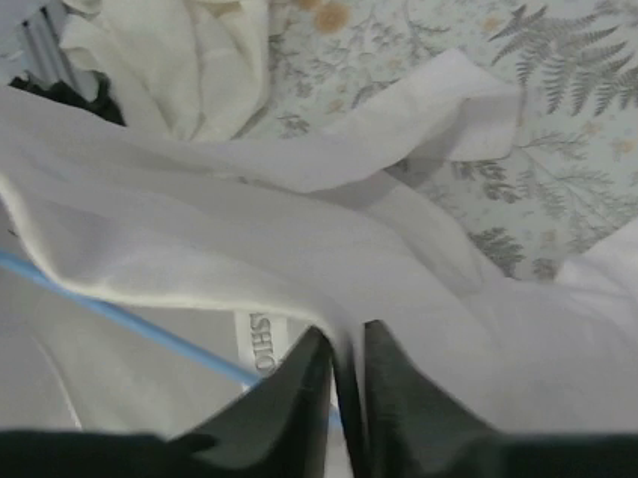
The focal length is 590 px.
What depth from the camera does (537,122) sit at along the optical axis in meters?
0.493

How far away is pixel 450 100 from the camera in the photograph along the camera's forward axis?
49.1 cm

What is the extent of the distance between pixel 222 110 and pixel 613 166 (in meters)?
0.364

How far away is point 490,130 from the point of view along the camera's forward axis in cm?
50.0

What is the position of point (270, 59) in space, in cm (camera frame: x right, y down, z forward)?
(-4.9, -18.6, 61.8)

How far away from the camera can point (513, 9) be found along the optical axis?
539mm

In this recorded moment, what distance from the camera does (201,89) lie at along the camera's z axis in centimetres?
59.6

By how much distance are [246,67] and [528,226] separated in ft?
1.039

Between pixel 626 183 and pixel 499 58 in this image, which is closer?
pixel 626 183

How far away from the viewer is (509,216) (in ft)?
1.553

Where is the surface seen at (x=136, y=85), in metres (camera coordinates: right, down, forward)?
(-0.183, -0.155, 0.608)

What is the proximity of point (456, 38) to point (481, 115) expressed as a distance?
3.74 inches

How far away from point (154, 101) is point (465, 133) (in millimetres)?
313

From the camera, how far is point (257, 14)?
59.2 cm

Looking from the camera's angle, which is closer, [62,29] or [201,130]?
[201,130]

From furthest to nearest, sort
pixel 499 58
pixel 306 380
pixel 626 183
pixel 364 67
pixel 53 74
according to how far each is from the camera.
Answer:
1. pixel 53 74
2. pixel 364 67
3. pixel 499 58
4. pixel 626 183
5. pixel 306 380

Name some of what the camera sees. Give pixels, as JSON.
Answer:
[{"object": "neck fabric", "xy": [364, 258]}, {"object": "blue hanger wire", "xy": [61, 288]}, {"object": "small printed tag", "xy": [263, 344]}]

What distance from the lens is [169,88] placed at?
1.963 feet
